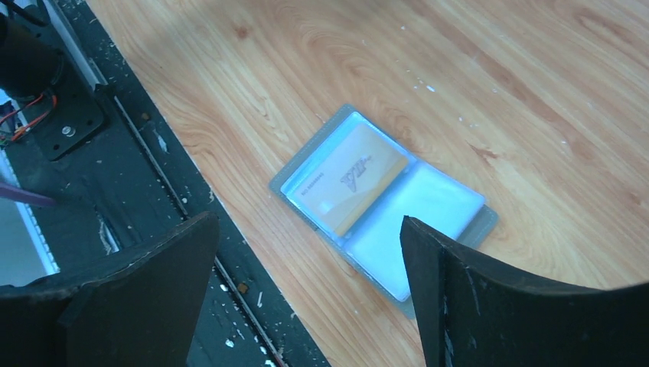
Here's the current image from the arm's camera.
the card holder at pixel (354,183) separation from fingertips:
12.6 centimeters
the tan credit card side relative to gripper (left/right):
Right
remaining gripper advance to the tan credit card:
10.4 centimeters
